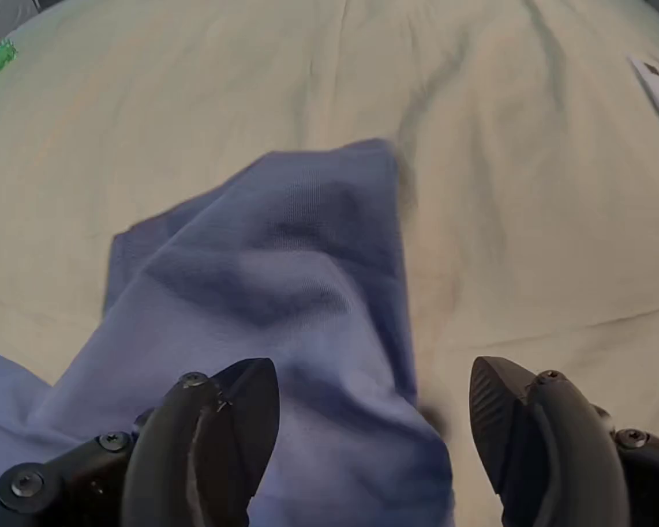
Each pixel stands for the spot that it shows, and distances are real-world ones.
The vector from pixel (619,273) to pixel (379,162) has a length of 14.8 cm.
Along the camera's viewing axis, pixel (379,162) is 16.2 cm out.
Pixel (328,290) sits 18.2 cm from the camera.
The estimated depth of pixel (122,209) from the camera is 17.7 cm.
